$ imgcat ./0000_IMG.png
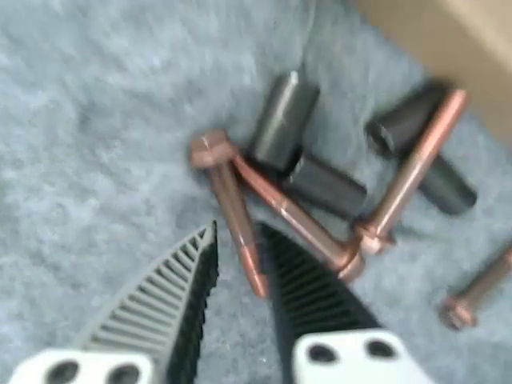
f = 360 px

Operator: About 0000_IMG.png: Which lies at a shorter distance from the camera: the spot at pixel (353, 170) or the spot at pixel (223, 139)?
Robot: Of the spot at pixel (353, 170) and the spot at pixel (223, 139), the lower depth value goes to the spot at pixel (223, 139).
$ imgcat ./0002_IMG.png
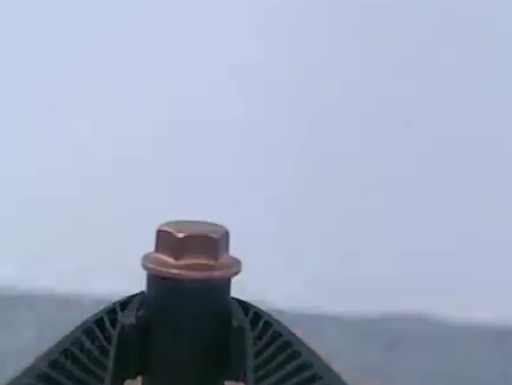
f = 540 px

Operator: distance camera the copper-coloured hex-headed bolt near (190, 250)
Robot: From where the picture was taken, the copper-coloured hex-headed bolt near (190, 250) is about 0.109 metres away.
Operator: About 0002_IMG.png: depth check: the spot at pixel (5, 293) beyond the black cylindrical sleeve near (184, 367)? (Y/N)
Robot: Y
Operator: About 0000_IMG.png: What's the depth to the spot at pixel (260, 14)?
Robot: The depth of the spot at pixel (260, 14) is 0.131 metres.
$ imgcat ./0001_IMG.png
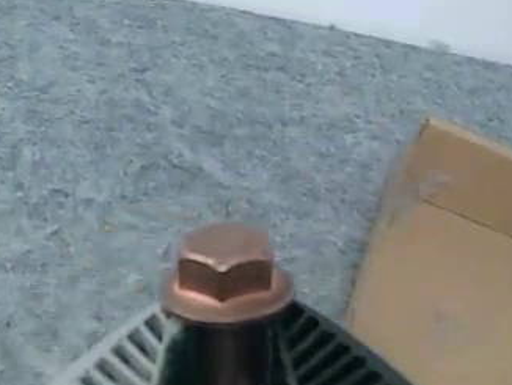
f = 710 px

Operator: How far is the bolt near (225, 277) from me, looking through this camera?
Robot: The camera is separated from the bolt near (225, 277) by 0.108 metres.
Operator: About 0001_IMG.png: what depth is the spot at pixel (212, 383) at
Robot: The distance from the camera to the spot at pixel (212, 383) is 0.117 metres.
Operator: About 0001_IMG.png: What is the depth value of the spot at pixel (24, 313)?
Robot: The distance from the camera to the spot at pixel (24, 313) comes out to 0.220 metres.
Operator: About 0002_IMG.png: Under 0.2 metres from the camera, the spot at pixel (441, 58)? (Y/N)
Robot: N
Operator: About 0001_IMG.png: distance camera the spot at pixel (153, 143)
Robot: Judging by eye, the spot at pixel (153, 143) is 0.276 metres from the camera.
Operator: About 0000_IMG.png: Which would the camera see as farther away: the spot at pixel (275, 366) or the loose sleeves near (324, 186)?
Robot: As for the spot at pixel (275, 366) and the loose sleeves near (324, 186), the farther away is the spot at pixel (275, 366).
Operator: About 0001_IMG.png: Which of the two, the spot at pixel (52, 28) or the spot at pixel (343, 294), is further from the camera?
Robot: Of the spot at pixel (52, 28) and the spot at pixel (343, 294), the more distant from the viewpoint is the spot at pixel (52, 28).
